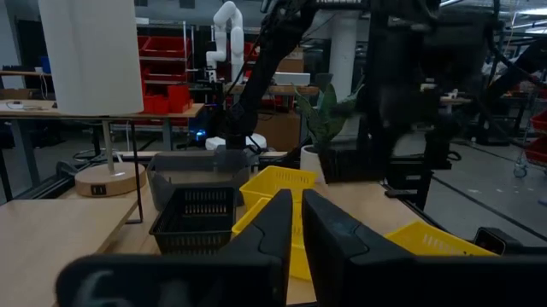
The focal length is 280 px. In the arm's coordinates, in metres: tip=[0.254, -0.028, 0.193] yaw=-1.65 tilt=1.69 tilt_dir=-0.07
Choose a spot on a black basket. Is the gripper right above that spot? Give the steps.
Black basket: at (202, 217)
Where the gripper would land: below the picture
Offset right in the picture ≈ -0.139 m
Offset up in the picture ≈ 0.367 m
Picture right, in the arm's axes = (cos(yaw), sin(yaw)) = (cos(-1.65), sin(-1.65)) = (-0.079, -0.997)
Picture up, in the arm's axes = (-sin(yaw), cos(yaw)) = (0.997, -0.079)
Move = offset right × picture right + offset up × picture up = -0.139 × (-0.079, -0.997) + 0.367 × (0.997, -0.079) = (0.377, 0.110) m
Target = tip + move = (0.254, -0.028) + (0.377, 0.110) = (0.631, 0.082) m
Distance to move = √(0.377² + 0.110²) = 0.393 m
Lined up (within 0.02 m)? 0.393 ≥ 0.02, so no
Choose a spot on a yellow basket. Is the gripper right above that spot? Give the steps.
Yellow basket: at (426, 241)
Where the gripper would land: below the picture
Offset right in the picture ≈ 0.205 m
Offset up in the picture ≈ 0.245 m
Picture right, in the arm's axes = (cos(yaw), sin(yaw)) = (cos(-1.65), sin(-1.65)) = (-0.079, -0.997)
Picture up, in the arm's axes = (-sin(yaw), cos(yaw)) = (0.997, -0.079)
Move = offset right × picture right + offset up × picture up = 0.205 × (-0.079, -0.997) + 0.245 × (0.997, -0.079) = (0.228, -0.224) m
Target = tip + move = (0.254, -0.028) + (0.228, -0.224) = (0.482, -0.252) m
Distance to move = √(0.228² + (-0.224)²) = 0.320 m
Lined up (within 0.02 m)? 0.320 ≥ 0.02, so no
